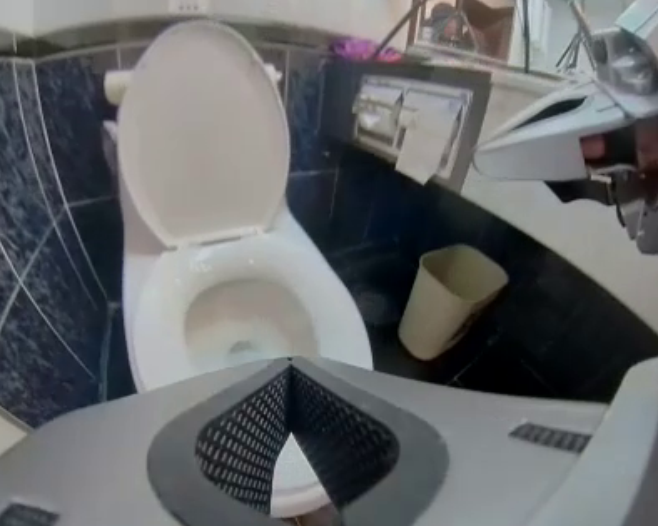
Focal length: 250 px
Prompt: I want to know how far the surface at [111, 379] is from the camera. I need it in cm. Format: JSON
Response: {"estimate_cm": 57}

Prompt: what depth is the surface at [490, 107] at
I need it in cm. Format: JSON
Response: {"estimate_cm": 35}

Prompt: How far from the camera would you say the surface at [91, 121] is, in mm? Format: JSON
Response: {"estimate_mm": 406}

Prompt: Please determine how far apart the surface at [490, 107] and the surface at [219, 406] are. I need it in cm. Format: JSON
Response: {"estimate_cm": 51}

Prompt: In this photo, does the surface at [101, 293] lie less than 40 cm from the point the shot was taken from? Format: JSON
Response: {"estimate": false}

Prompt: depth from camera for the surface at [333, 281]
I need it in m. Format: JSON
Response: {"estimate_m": 0.48}

